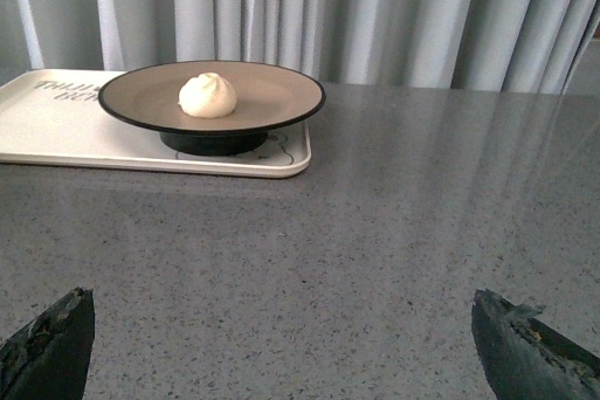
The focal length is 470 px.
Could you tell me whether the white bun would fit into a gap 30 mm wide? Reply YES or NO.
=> NO
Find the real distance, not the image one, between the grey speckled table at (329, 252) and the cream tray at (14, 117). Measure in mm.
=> 410 mm
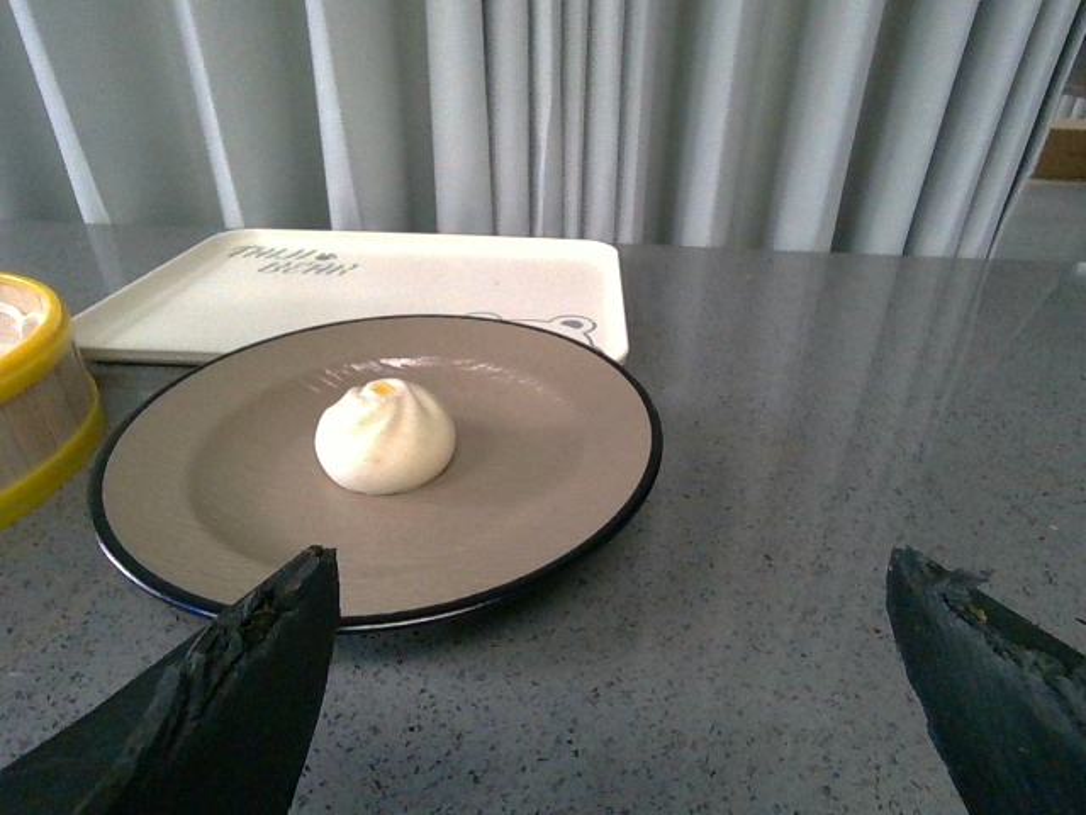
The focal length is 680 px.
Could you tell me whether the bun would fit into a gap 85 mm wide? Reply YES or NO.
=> YES
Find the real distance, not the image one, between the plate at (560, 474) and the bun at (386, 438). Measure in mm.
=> 74 mm
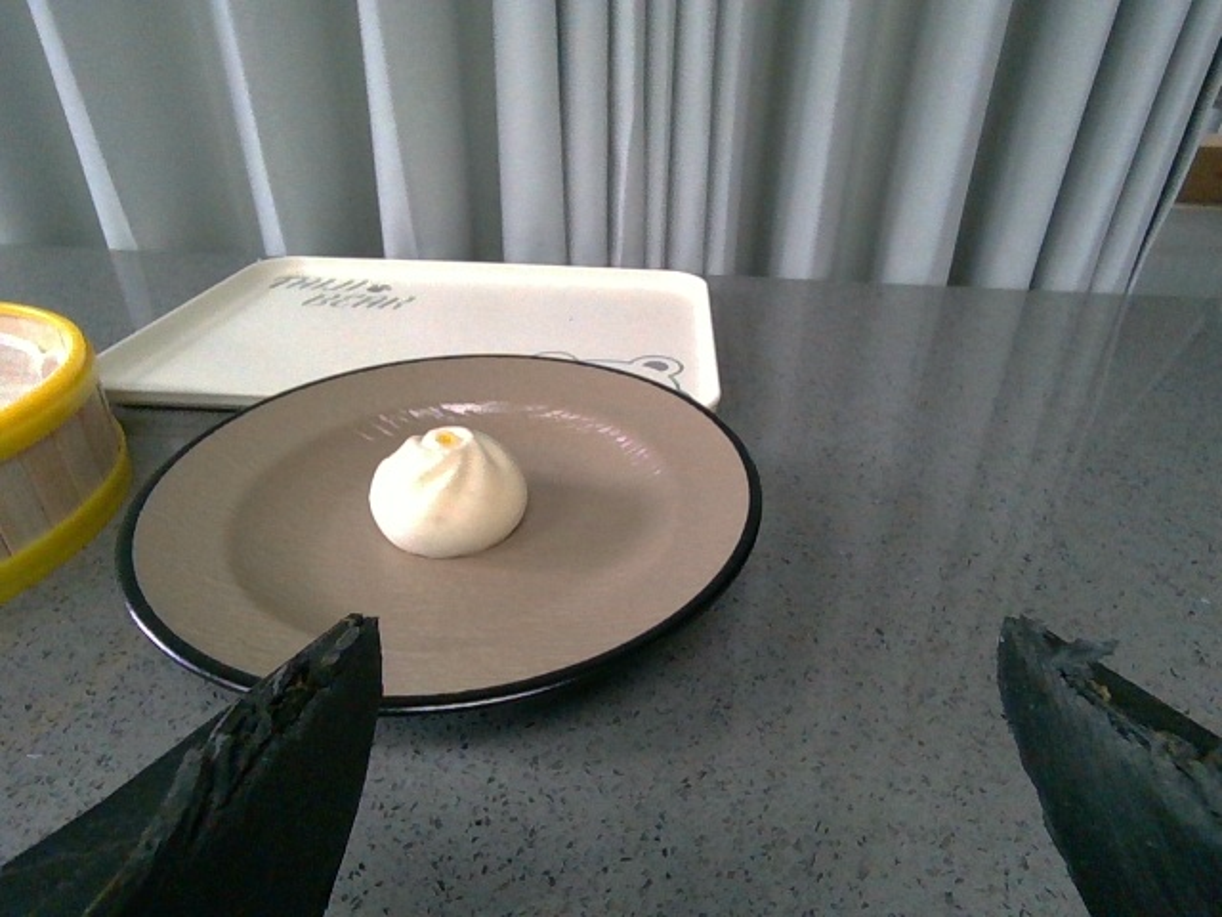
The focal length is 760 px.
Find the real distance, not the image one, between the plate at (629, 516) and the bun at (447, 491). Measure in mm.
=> 73 mm
